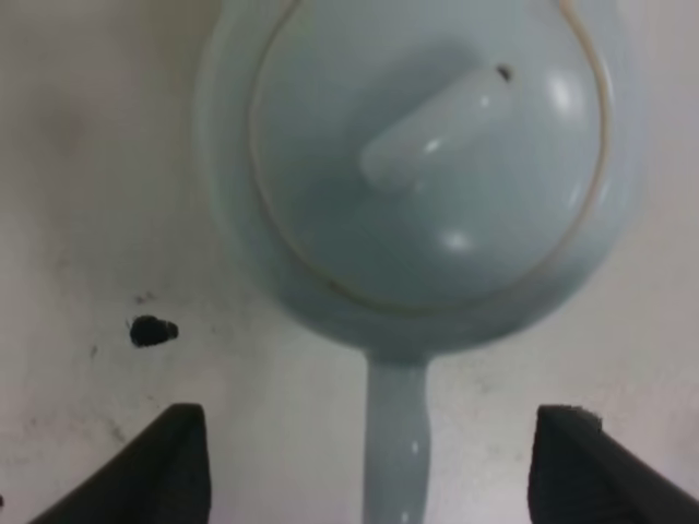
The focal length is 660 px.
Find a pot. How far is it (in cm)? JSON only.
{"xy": [395, 448], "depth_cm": 17.3}
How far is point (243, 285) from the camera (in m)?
0.167
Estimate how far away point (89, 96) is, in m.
0.160
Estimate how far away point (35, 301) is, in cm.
16.7
